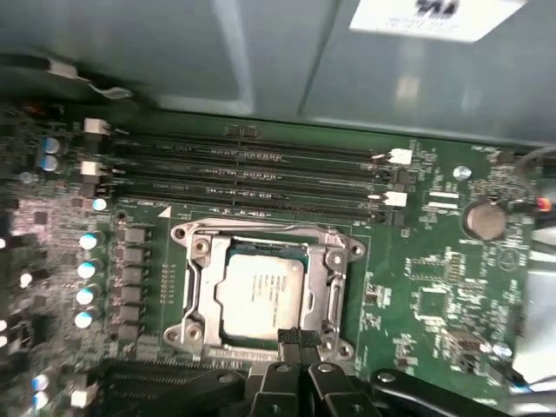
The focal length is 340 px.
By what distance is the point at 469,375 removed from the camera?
0.638 feet

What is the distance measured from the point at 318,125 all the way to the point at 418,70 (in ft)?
0.272

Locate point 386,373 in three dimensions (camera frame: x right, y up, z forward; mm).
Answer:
(34, -51, 108)

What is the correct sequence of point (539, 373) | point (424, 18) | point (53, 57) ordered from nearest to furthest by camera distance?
point (424, 18) < point (53, 57) < point (539, 373)

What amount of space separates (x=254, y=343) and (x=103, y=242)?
3.90 inches

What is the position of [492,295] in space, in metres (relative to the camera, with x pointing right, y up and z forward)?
(0.121, -0.047, 0.192)

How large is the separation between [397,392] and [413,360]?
106 mm

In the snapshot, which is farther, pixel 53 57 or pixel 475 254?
pixel 475 254

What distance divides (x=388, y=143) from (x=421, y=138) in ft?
0.064

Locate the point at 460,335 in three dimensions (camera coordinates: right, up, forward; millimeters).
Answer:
(100, -67, 185)

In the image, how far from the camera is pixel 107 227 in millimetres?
186

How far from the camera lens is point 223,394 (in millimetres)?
103

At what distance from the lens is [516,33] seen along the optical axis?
76 mm

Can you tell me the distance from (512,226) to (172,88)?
0.194m

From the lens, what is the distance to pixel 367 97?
0.134m

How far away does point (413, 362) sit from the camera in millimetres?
193

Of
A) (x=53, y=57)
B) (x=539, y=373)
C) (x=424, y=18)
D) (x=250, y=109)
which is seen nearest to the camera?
(x=424, y=18)

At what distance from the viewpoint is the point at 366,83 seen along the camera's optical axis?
11.8cm

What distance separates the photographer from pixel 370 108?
149 mm

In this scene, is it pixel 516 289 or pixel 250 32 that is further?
pixel 516 289

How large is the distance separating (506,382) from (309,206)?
0.481 feet

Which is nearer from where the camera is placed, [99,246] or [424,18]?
[424,18]

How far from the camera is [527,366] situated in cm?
20.8
